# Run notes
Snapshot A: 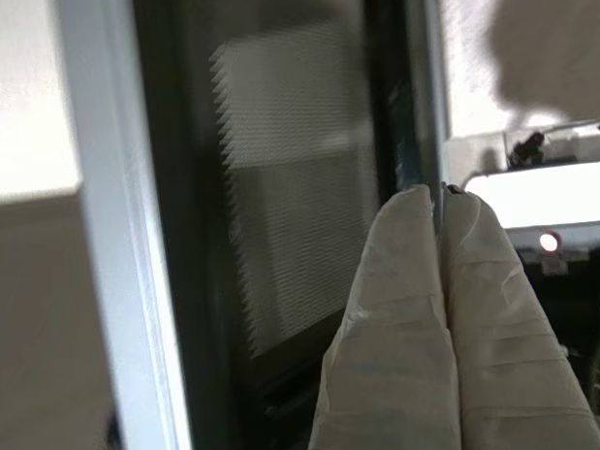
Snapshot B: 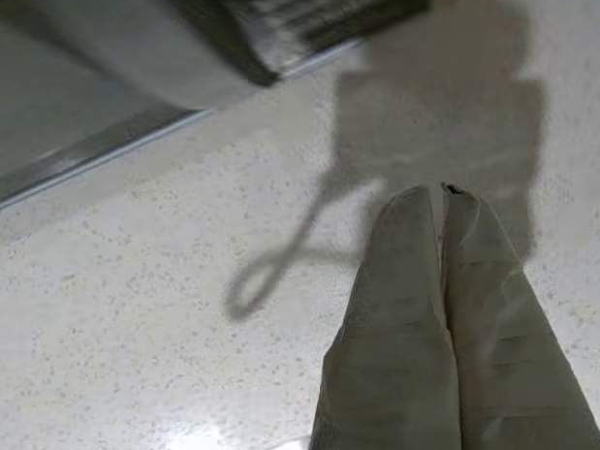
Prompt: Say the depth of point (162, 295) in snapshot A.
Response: 202 mm

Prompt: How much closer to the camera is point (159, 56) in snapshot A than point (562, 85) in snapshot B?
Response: 156 mm

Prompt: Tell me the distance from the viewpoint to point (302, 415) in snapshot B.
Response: 394 mm

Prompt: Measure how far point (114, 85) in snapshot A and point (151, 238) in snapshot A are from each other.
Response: 47 mm

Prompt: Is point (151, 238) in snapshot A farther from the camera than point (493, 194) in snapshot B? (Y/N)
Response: N

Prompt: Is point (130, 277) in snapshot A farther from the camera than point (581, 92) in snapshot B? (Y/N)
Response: N

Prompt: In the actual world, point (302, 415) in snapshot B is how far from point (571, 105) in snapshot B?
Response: 251 mm

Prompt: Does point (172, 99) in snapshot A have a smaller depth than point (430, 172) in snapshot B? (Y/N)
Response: Y

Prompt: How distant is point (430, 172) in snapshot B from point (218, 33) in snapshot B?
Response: 175 mm

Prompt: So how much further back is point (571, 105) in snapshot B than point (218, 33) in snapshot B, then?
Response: 111 mm

